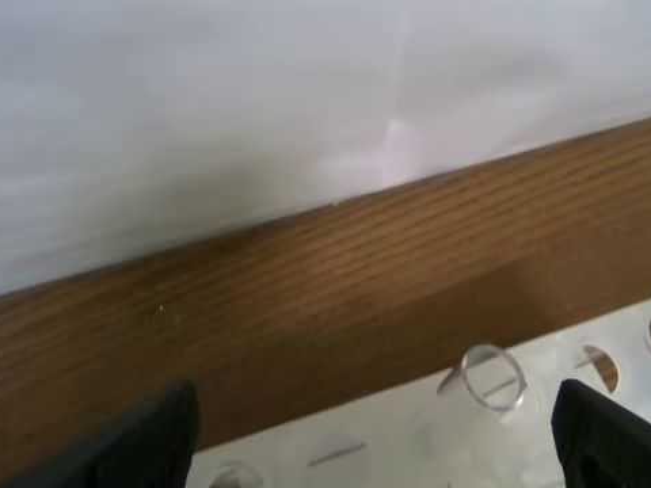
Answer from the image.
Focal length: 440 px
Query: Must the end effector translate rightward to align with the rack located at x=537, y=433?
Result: yes
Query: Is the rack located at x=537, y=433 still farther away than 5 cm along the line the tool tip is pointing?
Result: no
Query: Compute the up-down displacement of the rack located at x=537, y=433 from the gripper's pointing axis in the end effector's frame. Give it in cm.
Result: Looks like 4.5 cm down.
